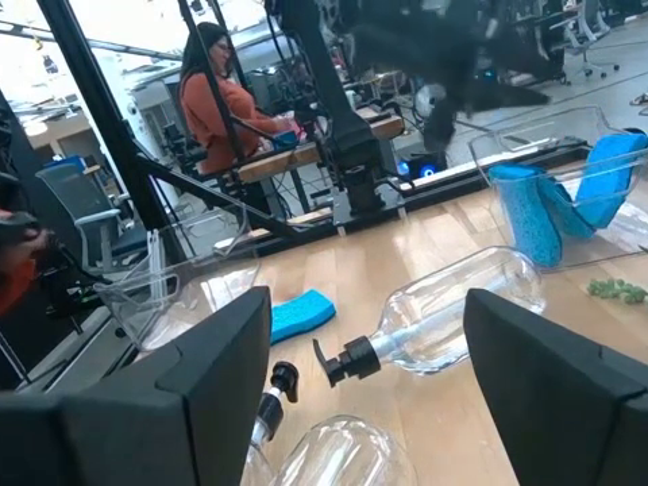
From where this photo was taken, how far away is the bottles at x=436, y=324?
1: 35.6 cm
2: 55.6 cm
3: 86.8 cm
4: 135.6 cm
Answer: 1
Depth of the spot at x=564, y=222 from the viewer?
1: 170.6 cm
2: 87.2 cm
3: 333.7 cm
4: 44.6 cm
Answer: 4
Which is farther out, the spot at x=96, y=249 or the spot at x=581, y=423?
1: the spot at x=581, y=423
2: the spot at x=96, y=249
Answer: 2
